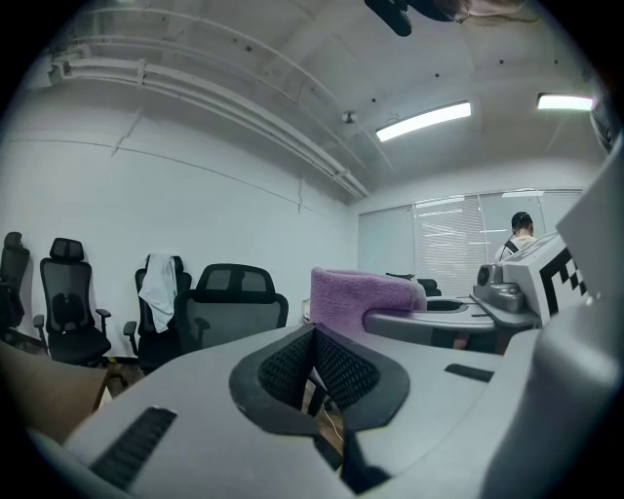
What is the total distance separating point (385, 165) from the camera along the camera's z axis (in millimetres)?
2560

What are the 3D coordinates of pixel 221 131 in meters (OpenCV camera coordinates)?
(-1.138, -1.541, 1.375)

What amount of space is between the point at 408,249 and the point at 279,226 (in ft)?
6.77

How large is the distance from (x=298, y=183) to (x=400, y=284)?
2.42m

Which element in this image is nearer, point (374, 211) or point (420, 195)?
point (420, 195)

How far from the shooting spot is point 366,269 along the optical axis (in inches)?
105.74

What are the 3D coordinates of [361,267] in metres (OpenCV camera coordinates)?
(0.944, 0.281, 2.757)

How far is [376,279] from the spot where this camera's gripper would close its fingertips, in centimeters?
5.9

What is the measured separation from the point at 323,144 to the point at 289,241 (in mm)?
1843

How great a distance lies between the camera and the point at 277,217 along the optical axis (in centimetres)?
194.6

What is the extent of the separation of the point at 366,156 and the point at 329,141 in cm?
90.5

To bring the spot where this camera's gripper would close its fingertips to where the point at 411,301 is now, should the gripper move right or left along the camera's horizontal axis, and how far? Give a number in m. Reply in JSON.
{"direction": "right", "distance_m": 0.080}

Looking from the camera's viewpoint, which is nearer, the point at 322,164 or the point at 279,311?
the point at 279,311

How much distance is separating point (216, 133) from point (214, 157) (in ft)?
1.24

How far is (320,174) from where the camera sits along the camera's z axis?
2.60 m

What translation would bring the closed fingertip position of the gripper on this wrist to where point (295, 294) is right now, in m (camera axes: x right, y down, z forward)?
(-0.244, 0.559, 1.996)

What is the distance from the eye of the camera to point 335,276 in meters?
0.13

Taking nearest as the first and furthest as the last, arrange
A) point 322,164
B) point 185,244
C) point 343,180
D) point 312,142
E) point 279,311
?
point 279,311
point 185,244
point 312,142
point 322,164
point 343,180

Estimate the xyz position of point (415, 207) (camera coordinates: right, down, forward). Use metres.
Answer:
(1.761, -0.782, 2.155)

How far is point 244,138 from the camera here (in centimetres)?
159.4

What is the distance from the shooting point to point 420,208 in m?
2.10

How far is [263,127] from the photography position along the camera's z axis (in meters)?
1.35

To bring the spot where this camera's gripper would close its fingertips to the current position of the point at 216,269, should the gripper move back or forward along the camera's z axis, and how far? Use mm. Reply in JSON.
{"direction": "forward", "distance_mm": 451}

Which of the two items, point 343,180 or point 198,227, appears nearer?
point 198,227

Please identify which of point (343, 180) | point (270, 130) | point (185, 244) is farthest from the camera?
point (343, 180)

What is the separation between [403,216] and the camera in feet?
7.54

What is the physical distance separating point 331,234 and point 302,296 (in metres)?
1.25
